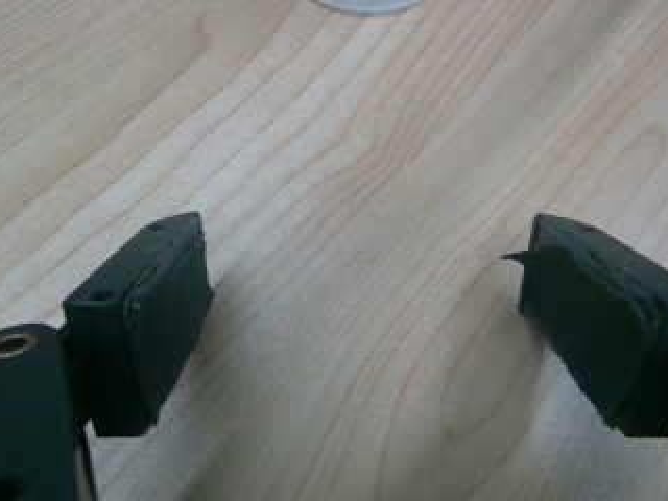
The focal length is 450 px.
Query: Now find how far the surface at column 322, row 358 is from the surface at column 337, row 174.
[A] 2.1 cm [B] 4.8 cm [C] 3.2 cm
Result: [B]
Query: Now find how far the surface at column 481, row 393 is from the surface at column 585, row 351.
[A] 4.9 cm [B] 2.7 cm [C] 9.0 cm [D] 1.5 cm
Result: [B]
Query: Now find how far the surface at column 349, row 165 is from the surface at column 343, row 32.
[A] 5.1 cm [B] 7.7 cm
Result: [A]
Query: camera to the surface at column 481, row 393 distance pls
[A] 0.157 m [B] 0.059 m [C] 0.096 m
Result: [C]
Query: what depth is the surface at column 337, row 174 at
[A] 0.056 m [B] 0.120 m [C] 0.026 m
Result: [B]
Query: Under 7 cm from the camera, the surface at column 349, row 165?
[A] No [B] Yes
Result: [A]
